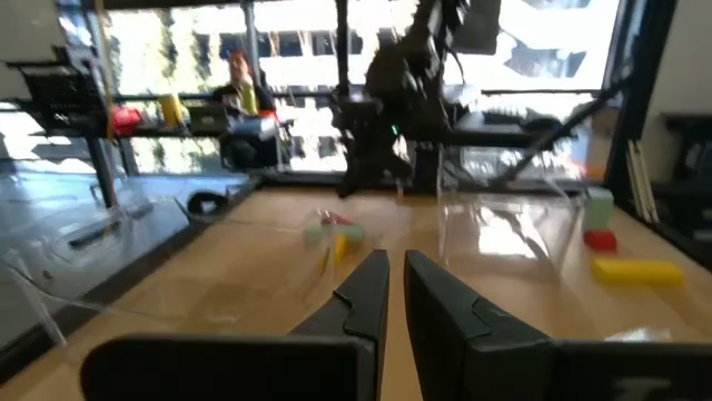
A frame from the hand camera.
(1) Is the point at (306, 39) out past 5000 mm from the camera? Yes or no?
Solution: No.
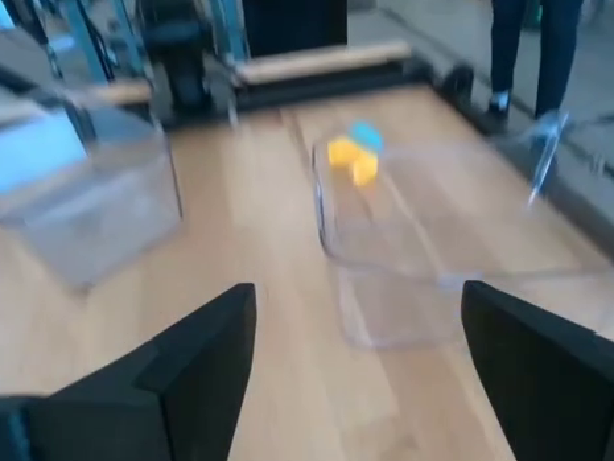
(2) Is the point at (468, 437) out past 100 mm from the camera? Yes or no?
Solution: Yes.
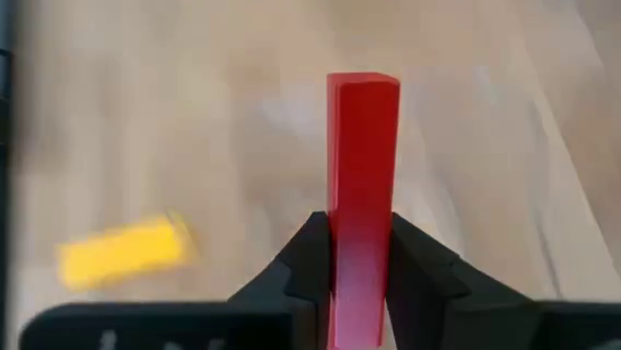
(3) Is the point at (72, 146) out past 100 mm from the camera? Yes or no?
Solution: Yes.
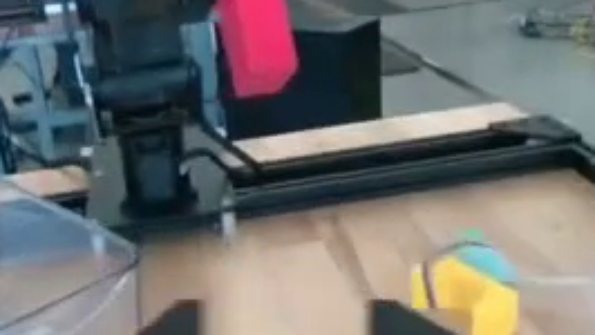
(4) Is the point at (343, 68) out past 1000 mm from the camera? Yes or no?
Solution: Yes.
